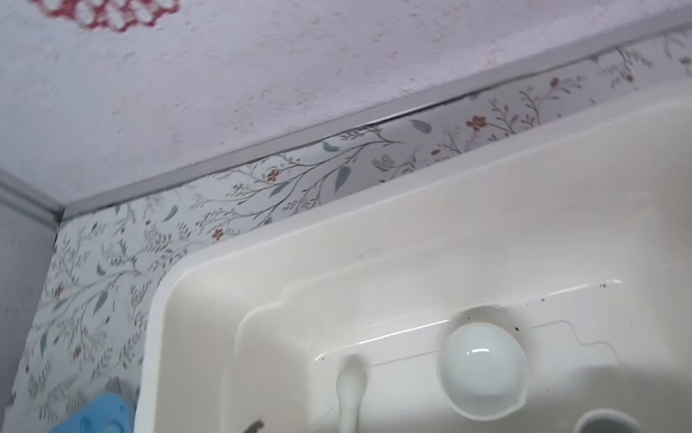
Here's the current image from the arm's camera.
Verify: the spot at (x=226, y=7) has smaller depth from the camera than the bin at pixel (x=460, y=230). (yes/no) no
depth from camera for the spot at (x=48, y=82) Roughly 19.1 inches.
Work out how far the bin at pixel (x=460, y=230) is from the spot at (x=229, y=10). I get 12.4 inches.
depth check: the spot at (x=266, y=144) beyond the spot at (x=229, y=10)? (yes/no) yes
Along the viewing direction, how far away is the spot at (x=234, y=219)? Roughly 20.0 inches from the viewpoint.
